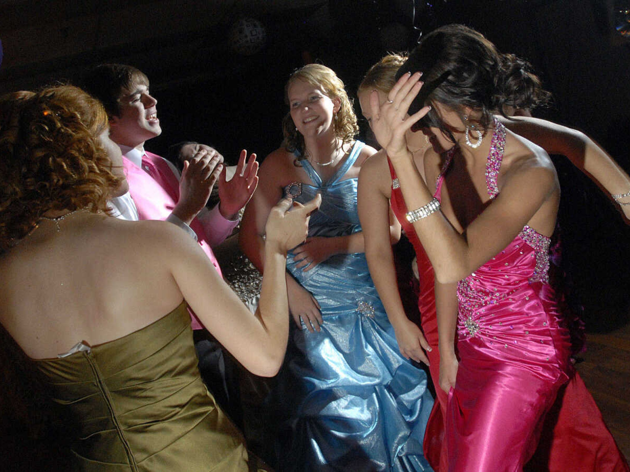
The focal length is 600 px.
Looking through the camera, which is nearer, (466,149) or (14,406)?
(466,149)

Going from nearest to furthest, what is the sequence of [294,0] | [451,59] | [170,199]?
[451,59], [170,199], [294,0]

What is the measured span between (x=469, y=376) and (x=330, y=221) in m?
1.00

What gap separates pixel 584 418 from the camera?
1.67m

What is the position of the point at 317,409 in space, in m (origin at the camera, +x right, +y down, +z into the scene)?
(0.01, 0.67, 2.34)

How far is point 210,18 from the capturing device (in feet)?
21.2

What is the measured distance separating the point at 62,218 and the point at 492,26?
405 cm

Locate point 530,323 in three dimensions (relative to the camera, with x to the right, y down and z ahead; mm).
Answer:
(551, 226, 1594)

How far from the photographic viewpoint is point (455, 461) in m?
1.53

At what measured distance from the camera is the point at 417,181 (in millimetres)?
1334

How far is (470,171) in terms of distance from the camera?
1.62 m

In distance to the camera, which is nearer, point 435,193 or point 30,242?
point 30,242

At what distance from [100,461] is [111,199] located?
0.64m

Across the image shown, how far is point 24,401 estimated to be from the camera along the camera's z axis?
13.5 feet

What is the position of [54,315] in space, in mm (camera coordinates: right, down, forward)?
(-518, 159, 1171)

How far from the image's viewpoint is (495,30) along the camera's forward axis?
452 centimetres

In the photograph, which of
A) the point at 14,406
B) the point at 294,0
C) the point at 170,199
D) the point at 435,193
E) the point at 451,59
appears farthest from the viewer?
the point at 294,0

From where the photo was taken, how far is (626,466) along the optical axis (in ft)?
5.47

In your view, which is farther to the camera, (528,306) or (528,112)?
(528,112)

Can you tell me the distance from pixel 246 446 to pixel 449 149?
963 mm

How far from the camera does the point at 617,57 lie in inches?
194

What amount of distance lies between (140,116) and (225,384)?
128 cm

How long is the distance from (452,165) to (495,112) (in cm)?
18
